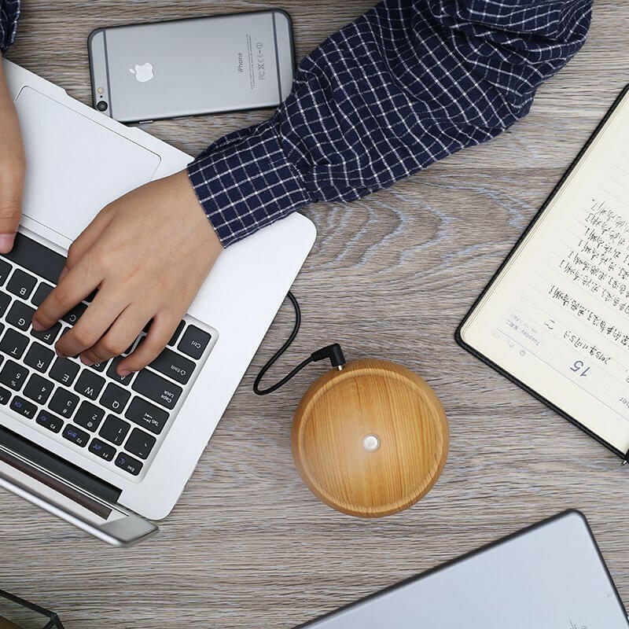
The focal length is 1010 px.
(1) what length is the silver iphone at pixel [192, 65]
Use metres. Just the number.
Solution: 0.140
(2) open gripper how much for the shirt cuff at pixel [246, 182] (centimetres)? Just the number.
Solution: 7.5
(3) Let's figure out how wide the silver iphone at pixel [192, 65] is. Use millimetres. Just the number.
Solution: 64
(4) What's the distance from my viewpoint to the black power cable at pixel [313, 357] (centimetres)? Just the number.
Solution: 68.0
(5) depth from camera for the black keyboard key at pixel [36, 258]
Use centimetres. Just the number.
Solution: 67.8
